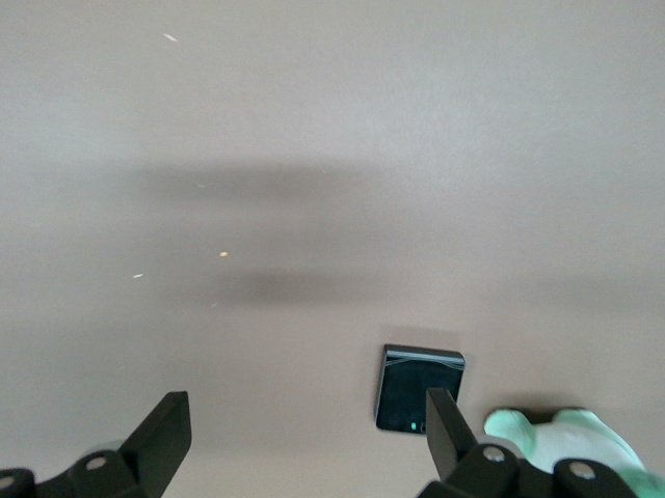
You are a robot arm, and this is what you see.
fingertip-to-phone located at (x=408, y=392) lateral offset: 0.08 metres right
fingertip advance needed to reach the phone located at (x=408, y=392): 0.19 metres
